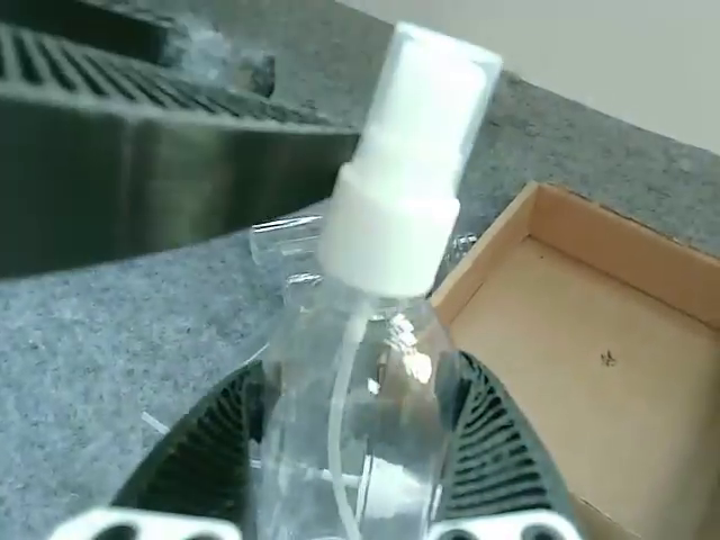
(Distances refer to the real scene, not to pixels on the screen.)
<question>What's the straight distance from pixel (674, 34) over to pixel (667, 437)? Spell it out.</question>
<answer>twenty-eight centimetres</answer>
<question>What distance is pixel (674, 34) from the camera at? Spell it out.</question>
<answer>thirty-six centimetres</answer>
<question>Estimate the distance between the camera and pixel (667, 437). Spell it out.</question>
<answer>twenty-four centimetres</answer>
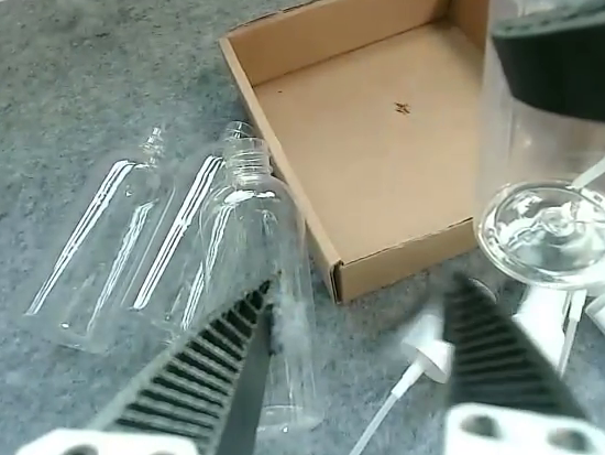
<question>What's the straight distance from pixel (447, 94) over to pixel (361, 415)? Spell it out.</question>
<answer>eighteen centimetres</answer>
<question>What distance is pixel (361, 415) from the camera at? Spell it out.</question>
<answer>twenty centimetres</answer>
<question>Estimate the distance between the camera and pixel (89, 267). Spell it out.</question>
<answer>twenty-five centimetres</answer>
